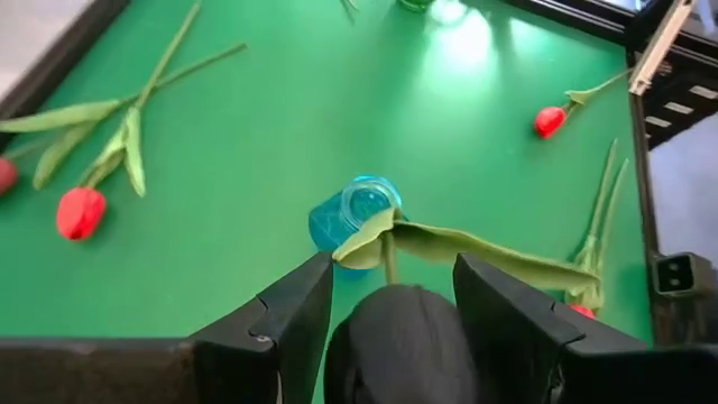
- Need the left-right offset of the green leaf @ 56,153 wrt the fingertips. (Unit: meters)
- left by 0.313 m
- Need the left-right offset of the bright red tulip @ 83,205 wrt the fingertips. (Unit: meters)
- left by 0.261 m
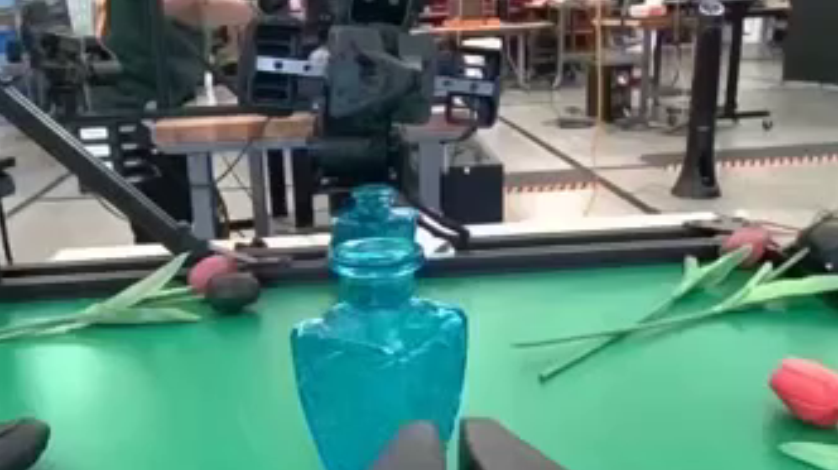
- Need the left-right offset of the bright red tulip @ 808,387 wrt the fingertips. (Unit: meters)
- right by 0.242 m
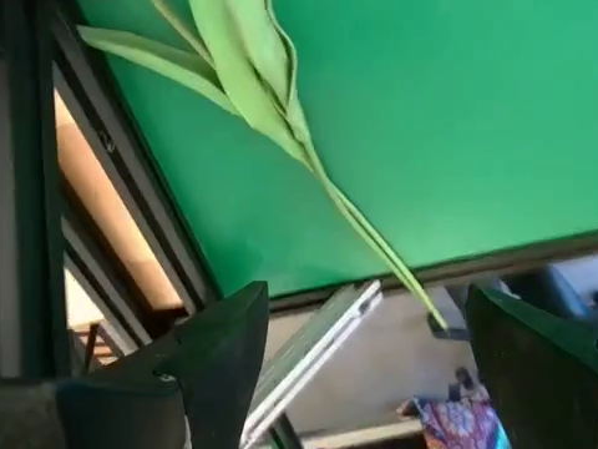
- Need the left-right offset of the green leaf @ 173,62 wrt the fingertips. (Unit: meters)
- left by 0.079 m
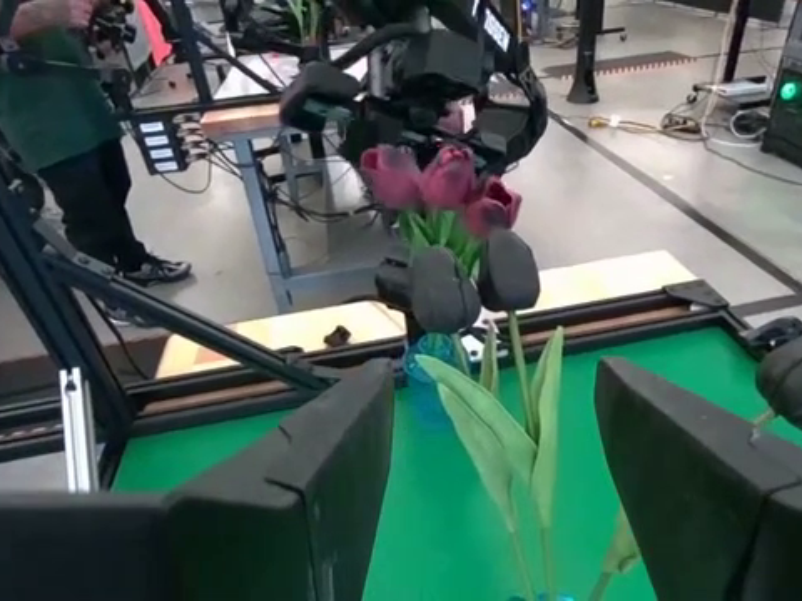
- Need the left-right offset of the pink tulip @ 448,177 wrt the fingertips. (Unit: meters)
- left by 0.003 m
